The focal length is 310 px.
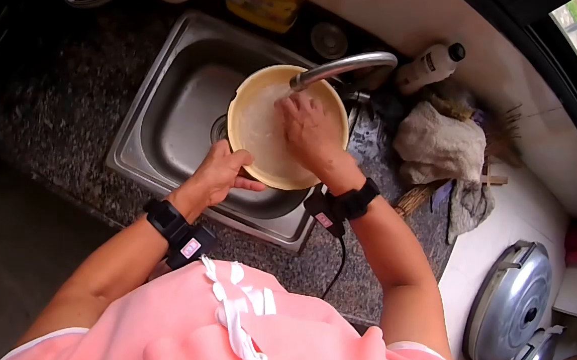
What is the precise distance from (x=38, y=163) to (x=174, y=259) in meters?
0.368

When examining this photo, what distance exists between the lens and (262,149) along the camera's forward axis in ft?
1.537

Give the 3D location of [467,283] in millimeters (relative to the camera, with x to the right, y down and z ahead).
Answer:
(487, 282, 694)

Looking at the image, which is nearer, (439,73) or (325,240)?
(439,73)

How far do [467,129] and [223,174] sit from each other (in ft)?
1.623

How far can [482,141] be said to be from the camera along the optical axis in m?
0.544

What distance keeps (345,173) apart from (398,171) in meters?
0.303

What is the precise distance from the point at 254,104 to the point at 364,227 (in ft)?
0.791

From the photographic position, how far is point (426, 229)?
0.669 m

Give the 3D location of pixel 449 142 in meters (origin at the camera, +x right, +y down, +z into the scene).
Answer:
(0.314, -0.060, 0.536)

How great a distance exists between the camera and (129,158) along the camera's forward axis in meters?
0.516

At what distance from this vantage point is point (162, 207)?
14.00 inches

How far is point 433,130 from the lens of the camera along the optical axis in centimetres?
55.4

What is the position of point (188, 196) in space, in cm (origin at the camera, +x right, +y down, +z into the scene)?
(-12.5, 2.2, 37.7)

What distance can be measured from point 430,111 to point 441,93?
0.180 ft

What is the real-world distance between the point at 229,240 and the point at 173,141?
0.910 feet

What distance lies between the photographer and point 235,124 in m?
0.448

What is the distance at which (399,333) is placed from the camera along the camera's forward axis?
0.983ft

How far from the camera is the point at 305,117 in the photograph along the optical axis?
41.5 cm
